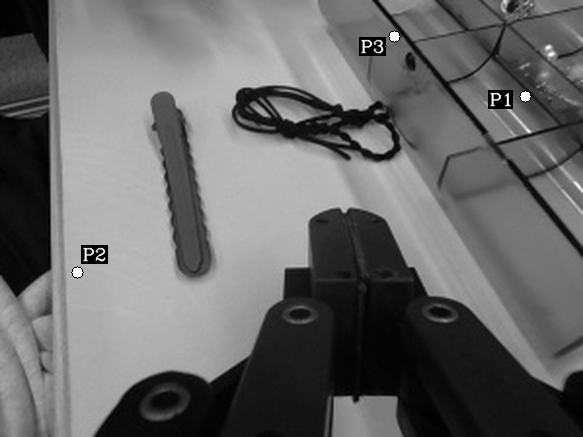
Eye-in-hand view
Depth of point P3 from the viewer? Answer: 5.4 inches
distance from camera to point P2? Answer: 5.6 inches
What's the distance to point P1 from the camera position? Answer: 6.7 inches
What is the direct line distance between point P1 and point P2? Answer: 7.2 inches
